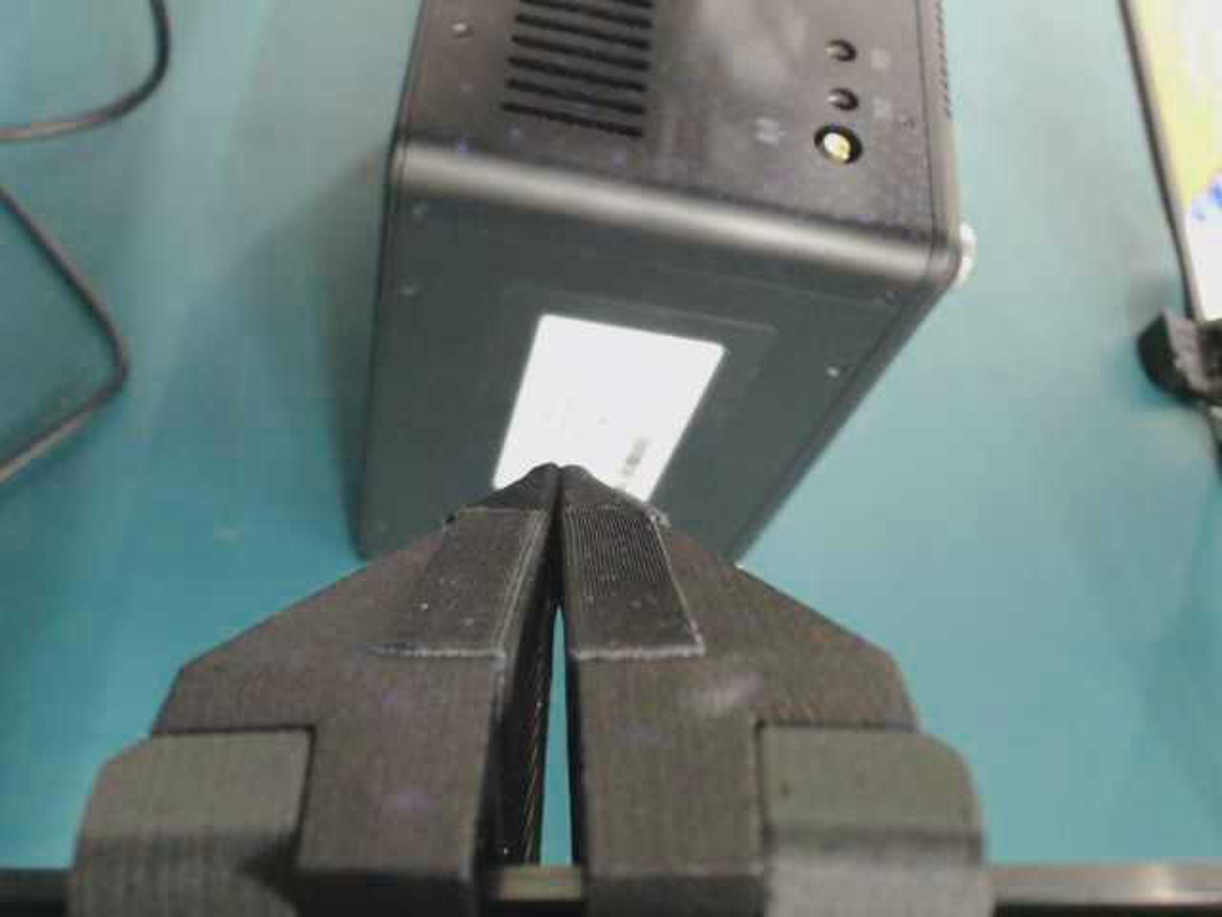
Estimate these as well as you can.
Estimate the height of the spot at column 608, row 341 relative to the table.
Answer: The spot at column 608, row 341 is 6 inches above the table.
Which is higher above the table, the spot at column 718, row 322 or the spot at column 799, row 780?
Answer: The one that's higher is the spot at column 799, row 780.
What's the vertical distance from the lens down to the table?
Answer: The camera is 15 inches above the table.
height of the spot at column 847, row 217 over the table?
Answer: Measured up from the table, the spot at column 847, row 217 is at 8 inches.
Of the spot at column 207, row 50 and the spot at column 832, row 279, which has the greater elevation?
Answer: The one that's higher is the spot at column 832, row 279.
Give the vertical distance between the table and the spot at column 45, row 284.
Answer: The spot at column 45, row 284 is 0 inches above the table.
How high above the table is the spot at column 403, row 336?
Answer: The spot at column 403, row 336 is 5 inches above the table.
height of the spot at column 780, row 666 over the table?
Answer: Measured up from the table, the spot at column 780, row 666 is at 12 inches.
